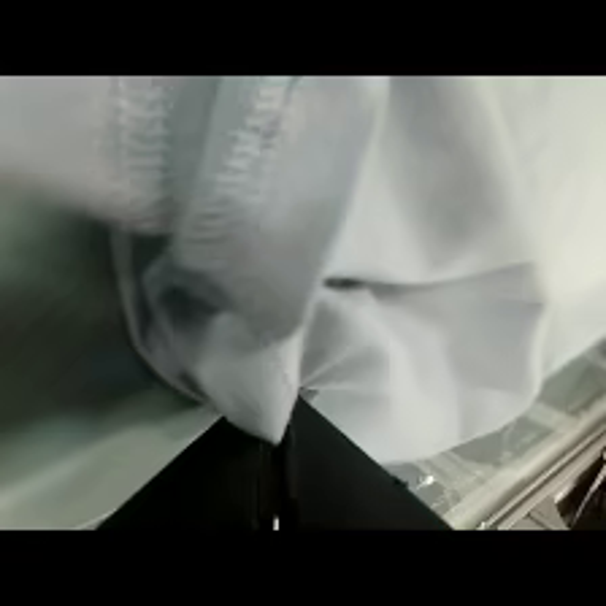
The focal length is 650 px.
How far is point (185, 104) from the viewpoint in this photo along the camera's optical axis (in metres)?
0.114

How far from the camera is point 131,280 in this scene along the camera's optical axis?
0.413ft

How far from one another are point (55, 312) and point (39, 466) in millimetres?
38

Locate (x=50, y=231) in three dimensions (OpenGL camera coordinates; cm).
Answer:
(-4.0, 1.4, -11.1)

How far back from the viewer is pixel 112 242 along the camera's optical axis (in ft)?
0.392

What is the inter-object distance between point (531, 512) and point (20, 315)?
0.430m

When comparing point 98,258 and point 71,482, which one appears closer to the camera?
point 98,258

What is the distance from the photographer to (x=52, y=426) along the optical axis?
134mm

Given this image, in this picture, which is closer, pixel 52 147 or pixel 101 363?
pixel 52 147

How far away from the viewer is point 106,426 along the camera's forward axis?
0.468ft

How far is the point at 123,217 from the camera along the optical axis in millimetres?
118

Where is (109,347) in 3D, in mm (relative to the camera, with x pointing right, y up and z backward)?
(-35, -7, -132)

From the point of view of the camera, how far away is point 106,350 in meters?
0.132

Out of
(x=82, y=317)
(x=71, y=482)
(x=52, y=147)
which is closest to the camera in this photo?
(x=52, y=147)

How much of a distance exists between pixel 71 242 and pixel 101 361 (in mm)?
29

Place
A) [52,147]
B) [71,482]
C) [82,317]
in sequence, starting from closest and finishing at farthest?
[52,147] → [82,317] → [71,482]

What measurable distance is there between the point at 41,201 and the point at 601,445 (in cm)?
48.4

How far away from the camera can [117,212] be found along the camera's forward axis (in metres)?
0.117

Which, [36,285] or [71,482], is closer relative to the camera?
[36,285]

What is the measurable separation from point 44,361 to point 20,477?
0.095 ft

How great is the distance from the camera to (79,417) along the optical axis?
5.39 inches

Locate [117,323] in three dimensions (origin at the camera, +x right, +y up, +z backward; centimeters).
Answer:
(-3.3, -0.2, -13.0)
